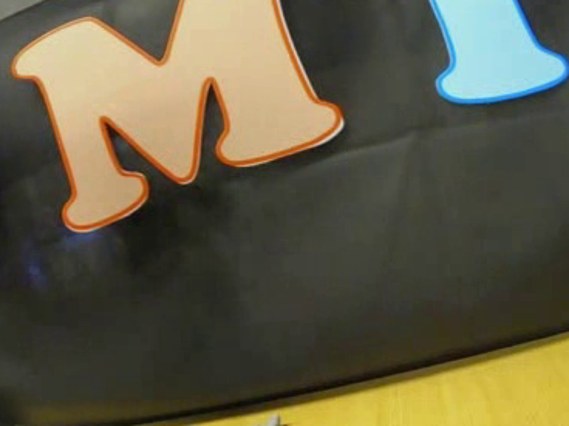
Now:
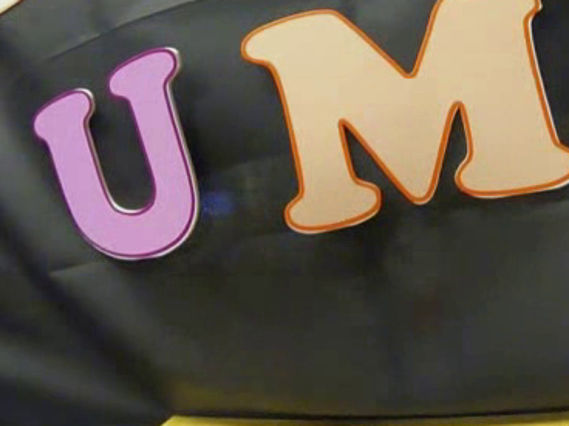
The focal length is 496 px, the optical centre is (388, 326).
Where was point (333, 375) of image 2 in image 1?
[145, 374]
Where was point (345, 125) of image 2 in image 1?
[106, 121]
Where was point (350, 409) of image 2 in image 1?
[179, 405]
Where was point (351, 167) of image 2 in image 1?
[116, 160]
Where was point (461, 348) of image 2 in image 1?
[257, 325]
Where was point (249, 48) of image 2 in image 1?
[18, 66]
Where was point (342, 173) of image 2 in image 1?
[108, 168]
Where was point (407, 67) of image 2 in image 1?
[158, 55]
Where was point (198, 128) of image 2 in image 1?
out of view
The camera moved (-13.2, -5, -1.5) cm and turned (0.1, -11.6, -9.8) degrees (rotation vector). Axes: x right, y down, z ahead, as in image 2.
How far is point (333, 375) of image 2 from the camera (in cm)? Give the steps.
In image 1: (145, 374)
Lens distortion: too large to triangulate
Estimated depth ≈ 69.0 cm
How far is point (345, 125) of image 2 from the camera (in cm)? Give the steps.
In image 1: (106, 121)
Lens distortion: too large to triangulate
Estimated depth ≈ 55.2 cm
